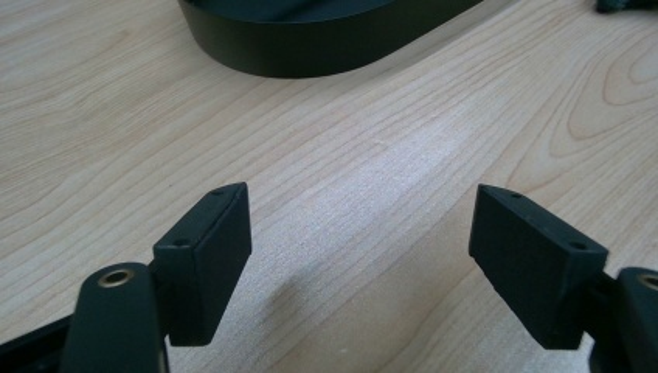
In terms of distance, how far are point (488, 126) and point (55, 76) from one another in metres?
0.233

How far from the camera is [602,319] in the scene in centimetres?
6.2

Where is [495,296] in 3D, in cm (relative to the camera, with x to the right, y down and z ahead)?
(5.6, 3.7, 11.3)

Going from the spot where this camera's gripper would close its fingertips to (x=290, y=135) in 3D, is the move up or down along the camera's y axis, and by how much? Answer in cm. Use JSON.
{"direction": "up", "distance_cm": 3.1}

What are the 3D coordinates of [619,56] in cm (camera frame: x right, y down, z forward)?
(14.7, -6.6, 16.9)

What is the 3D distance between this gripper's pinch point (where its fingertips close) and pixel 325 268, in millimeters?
26

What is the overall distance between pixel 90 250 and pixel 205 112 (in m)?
0.078

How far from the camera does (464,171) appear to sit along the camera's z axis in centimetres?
13.9

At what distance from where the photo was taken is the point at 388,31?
0.559 feet

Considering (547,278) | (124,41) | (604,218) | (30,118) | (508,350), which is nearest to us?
(547,278)

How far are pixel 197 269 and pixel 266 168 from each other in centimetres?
8.5

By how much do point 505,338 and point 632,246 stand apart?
0.059m

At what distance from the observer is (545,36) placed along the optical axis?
0.182 meters

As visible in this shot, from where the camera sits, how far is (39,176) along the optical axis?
0.152 metres

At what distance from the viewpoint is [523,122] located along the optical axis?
0.151m

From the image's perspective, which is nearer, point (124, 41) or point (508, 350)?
point (508, 350)

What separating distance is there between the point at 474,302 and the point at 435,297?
0.013m

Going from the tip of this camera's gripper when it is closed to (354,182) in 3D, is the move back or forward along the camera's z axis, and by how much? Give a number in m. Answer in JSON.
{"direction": "forward", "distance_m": 0.026}

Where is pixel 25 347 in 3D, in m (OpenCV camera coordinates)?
(-0.050, 0.027, 0.056)

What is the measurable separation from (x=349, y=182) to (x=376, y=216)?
0.062 ft

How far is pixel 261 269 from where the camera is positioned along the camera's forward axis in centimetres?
12.3

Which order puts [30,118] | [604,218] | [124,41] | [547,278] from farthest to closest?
1. [124,41]
2. [30,118]
3. [604,218]
4. [547,278]

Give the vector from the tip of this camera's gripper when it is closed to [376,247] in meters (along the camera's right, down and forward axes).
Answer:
(0.008, 0.015, 0.011)

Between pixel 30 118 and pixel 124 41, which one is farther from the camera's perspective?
pixel 124 41

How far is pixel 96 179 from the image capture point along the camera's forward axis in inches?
5.89

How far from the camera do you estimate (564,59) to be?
17.1 centimetres

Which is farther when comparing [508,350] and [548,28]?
[548,28]
